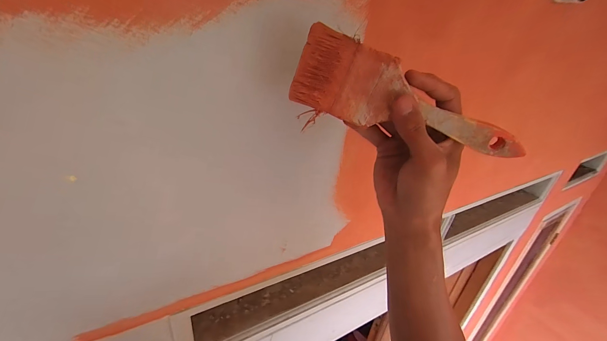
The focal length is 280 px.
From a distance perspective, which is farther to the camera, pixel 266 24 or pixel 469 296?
pixel 469 296

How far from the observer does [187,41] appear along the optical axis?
23.3 cm

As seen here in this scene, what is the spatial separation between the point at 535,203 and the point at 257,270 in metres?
1.07

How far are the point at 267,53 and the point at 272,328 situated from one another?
478 millimetres

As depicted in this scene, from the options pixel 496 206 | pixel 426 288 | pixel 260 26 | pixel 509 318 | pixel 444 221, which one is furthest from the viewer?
pixel 509 318

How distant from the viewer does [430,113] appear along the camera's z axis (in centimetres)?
23.1

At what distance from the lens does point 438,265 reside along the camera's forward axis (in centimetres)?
27.4

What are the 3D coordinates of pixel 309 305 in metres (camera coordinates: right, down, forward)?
(0.011, 0.269, 0.550)

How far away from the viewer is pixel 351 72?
22.8cm

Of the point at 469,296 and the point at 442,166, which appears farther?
the point at 469,296

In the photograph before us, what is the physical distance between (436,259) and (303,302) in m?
0.36

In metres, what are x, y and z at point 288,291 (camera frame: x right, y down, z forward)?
(-0.031, 0.249, 0.565)

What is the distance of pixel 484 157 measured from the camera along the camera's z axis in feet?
2.12

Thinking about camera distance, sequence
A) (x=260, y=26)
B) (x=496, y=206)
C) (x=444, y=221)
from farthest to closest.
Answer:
1. (x=496, y=206)
2. (x=444, y=221)
3. (x=260, y=26)

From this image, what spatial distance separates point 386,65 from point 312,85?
0.06 m

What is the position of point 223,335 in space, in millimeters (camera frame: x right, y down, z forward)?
(-137, 282, 472)

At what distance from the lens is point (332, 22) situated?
0.28 m

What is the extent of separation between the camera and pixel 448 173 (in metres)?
0.23

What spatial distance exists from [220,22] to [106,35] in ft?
0.28

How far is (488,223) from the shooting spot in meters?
0.89

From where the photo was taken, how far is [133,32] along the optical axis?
0.21m

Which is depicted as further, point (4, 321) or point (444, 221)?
point (444, 221)

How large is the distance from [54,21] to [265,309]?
50.4 centimetres
